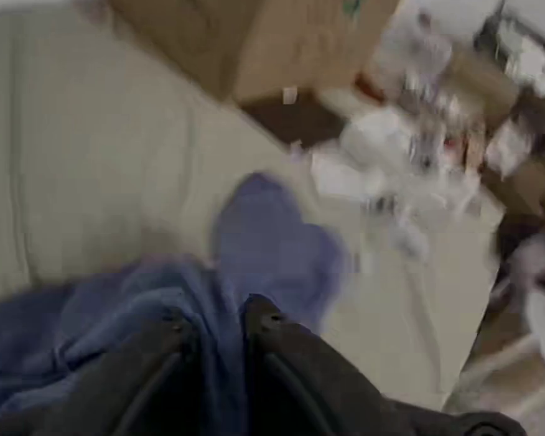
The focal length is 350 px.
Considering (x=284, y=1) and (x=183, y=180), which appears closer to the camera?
(x=183, y=180)

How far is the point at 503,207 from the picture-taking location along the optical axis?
83.2 centimetres

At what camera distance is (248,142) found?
57.6 centimetres

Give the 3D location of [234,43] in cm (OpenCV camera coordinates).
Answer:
(-6.0, -29.8, 55.3)

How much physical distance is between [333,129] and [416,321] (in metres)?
0.431

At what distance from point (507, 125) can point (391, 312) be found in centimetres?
110.1

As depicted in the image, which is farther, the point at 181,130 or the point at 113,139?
the point at 181,130

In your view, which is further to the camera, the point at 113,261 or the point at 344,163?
the point at 344,163

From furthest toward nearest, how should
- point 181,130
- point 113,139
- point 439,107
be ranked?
1. point 439,107
2. point 181,130
3. point 113,139

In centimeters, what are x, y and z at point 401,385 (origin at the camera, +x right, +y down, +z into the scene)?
(15.4, 20.0, 37.7)

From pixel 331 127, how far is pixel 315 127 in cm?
4.7

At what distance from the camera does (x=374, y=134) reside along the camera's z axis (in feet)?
2.124

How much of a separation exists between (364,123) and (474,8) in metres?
1.851

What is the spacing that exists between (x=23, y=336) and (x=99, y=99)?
0.402 meters

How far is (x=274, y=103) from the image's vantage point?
704 mm

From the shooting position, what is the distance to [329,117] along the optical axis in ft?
2.496

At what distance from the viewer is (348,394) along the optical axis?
70 mm

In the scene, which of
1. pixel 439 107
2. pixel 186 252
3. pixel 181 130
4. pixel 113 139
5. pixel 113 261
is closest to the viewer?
pixel 113 261

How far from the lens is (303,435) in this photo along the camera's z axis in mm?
72

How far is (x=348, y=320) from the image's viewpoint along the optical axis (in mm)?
416

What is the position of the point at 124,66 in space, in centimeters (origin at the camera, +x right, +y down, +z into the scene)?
(-28.0, -28.5, 58.7)

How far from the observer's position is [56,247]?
318 millimetres
